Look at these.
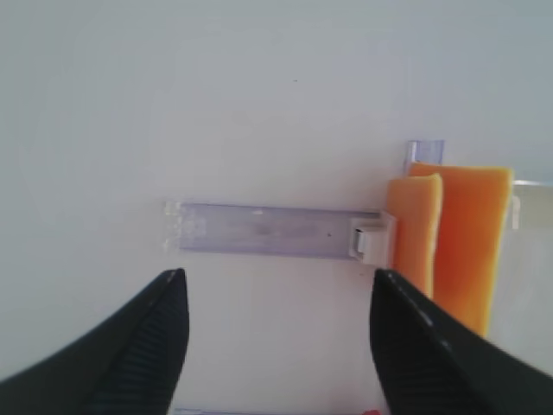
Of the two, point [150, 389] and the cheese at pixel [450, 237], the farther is the cheese at pixel [450, 237].
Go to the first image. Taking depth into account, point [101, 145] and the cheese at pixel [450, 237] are 22.9 cm apart.
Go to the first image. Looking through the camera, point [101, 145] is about 29.3 cm away.
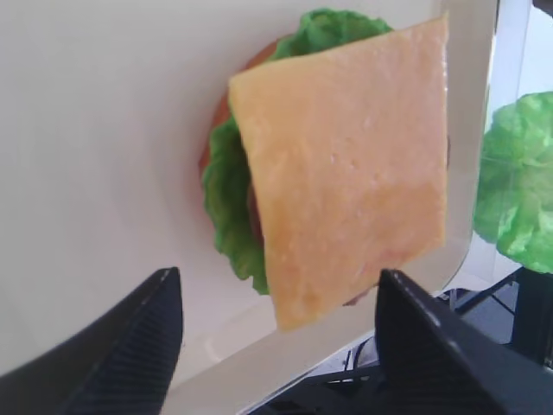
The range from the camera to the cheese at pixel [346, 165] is 13.9 cm.
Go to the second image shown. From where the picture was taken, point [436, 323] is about 8.6 cm away.
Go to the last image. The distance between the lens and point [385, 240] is 15.8 cm.
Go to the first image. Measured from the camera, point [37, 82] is 29.0 cm away.
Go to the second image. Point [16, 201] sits 13.3 cm from the camera.
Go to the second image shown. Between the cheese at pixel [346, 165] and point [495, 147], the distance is 16.5 cm.
